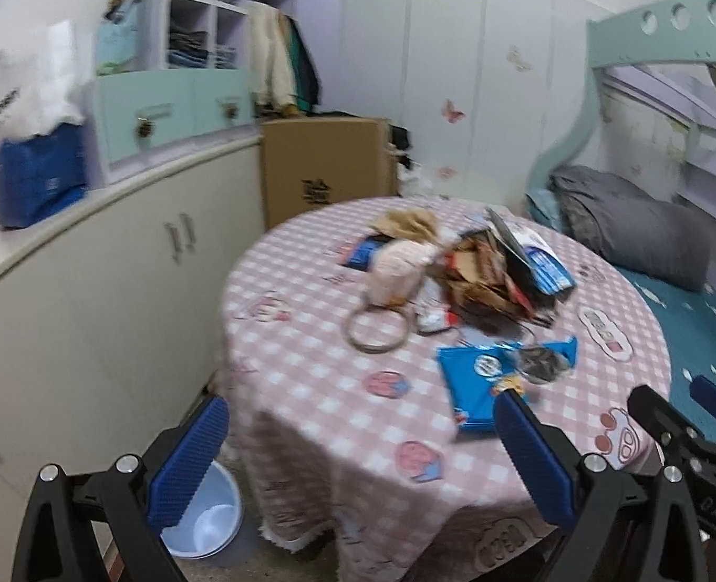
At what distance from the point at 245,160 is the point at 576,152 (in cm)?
170.9

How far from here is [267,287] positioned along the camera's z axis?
0.338 m

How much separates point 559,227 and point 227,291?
1.504 metres

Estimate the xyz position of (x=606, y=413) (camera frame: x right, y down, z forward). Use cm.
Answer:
(20.5, 9.8, 19.3)

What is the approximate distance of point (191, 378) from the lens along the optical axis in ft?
2.985

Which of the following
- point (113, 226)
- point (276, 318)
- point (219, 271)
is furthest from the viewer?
point (219, 271)

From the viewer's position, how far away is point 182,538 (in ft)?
1.698

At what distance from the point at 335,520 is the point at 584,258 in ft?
1.680

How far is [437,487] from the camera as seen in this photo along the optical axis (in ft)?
0.526

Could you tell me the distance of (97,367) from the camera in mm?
532

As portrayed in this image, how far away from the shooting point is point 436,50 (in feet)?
4.368

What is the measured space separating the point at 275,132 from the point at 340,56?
78.8 centimetres

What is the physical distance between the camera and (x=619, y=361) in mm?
242

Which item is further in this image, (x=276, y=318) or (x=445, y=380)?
(x=276, y=318)

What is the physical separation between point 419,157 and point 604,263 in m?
1.438

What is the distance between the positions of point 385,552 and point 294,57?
5.233 feet

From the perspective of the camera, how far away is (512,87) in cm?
134.4

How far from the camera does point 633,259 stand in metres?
0.994

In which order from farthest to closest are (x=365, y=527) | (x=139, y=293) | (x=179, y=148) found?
(x=179, y=148), (x=139, y=293), (x=365, y=527)

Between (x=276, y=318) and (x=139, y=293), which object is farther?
(x=139, y=293)

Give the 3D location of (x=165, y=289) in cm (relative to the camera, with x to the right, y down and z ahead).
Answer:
(-52.0, -0.8, 76.2)

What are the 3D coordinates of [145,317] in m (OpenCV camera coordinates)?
(-0.542, 0.063, 0.696)

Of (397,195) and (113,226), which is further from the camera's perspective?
(397,195)
